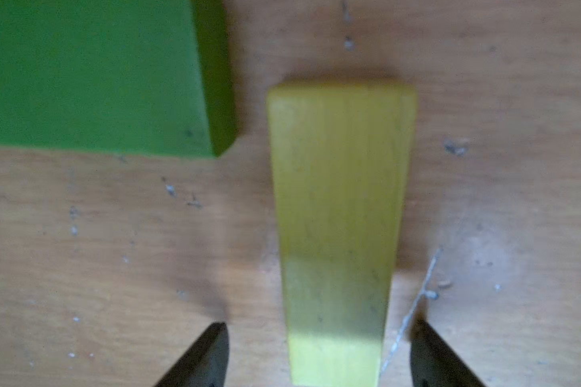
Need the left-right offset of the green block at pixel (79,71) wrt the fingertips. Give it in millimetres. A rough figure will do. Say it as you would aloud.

forty-five millimetres left

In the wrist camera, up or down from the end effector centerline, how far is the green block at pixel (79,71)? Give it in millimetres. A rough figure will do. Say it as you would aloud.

eighty-three millimetres up

